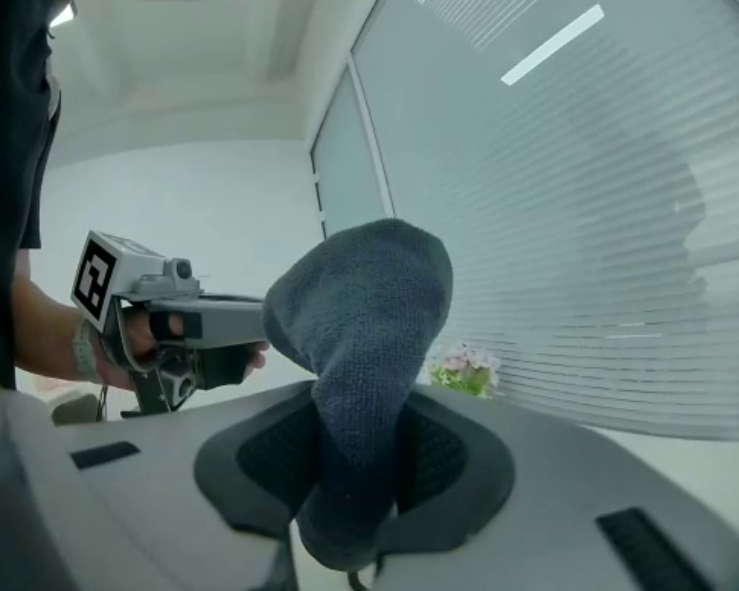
- Tell me the distance from the viewpoint to the cloth at pixel x=360, y=317.
1: 18 cm
2: 9 cm
3: 4 cm
4: 39 cm
- 2: 9 cm
- please estimate depth for point x=441, y=309
1: 4 cm
2: 10 cm
3: 15 cm
4: 6 cm
- 2: 10 cm
- Which is closer: point x=418, y=332, point x=527, y=233?
1: point x=418, y=332
2: point x=527, y=233
- 1: point x=418, y=332
